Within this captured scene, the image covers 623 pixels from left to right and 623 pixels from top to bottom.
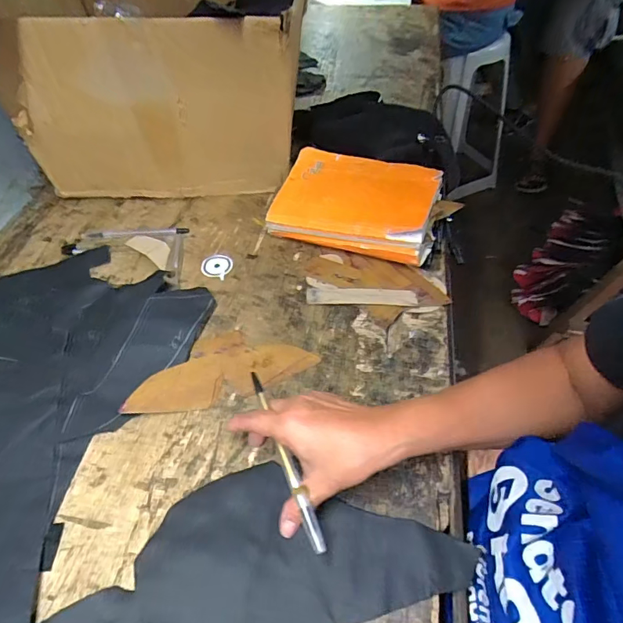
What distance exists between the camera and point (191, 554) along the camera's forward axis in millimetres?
331

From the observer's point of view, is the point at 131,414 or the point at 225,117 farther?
the point at 225,117

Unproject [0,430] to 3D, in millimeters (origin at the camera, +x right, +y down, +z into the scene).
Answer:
(-294, 113, 413)

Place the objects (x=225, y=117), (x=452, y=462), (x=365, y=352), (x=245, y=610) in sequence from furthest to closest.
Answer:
(x=225, y=117), (x=365, y=352), (x=452, y=462), (x=245, y=610)

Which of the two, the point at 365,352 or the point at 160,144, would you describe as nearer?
the point at 365,352

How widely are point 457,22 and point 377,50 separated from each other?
0.475 m

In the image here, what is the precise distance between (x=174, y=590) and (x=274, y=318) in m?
0.272

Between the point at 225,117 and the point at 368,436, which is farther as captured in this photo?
the point at 225,117

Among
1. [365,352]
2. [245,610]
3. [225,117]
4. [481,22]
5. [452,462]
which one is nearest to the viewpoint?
[245,610]

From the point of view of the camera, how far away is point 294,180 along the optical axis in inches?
23.04

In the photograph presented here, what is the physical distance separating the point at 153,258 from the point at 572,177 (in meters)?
1.559

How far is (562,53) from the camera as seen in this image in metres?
1.429

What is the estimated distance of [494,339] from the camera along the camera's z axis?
1343 mm

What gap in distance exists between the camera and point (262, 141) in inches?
22.86

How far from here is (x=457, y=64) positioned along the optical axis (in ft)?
4.640

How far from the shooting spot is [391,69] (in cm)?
90.2

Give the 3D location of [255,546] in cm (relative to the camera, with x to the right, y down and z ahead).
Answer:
(-4.3, 18.2, 33.8)

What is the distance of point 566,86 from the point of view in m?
1.521

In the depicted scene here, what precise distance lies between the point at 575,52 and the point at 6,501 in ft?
6.107

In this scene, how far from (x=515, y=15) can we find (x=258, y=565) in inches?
64.88

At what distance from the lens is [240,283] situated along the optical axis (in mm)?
536

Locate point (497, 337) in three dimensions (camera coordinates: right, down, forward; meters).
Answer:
(0.573, 0.081, 1.343)

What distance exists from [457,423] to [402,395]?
0.092 metres
